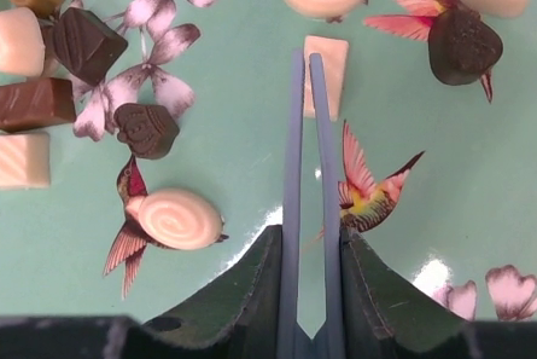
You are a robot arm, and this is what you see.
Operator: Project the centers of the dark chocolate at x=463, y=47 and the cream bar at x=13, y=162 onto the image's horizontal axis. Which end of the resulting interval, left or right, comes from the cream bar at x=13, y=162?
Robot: Left
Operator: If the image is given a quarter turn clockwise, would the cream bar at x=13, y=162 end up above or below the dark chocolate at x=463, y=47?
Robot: Above
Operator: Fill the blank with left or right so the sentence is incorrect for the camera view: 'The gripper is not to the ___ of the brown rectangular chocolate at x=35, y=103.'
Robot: Right
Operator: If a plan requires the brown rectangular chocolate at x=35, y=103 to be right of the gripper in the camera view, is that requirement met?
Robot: No
